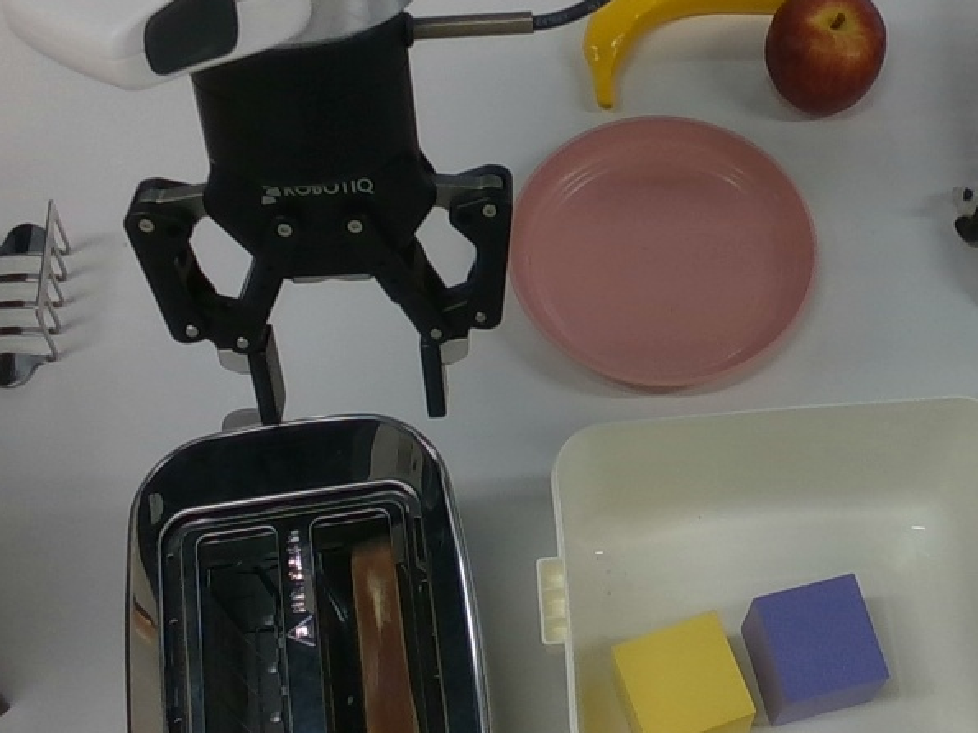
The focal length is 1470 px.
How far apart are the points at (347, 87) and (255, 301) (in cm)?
10.4
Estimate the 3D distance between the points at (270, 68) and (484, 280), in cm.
12.0
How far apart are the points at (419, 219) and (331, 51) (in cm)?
7.9
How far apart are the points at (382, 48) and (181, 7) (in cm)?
7.7
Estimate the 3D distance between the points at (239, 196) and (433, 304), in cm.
8.2
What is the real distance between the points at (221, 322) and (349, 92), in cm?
12.6
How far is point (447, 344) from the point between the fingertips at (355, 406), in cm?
5.3
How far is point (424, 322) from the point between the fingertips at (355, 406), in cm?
6.0
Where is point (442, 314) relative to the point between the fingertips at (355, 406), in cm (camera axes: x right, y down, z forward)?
4.1, -3.6, -3.7
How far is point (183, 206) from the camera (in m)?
0.54
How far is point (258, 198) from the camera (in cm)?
53.0
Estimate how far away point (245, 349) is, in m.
0.57
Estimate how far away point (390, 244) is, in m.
0.54
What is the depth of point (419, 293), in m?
0.55
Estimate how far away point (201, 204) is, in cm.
53.8
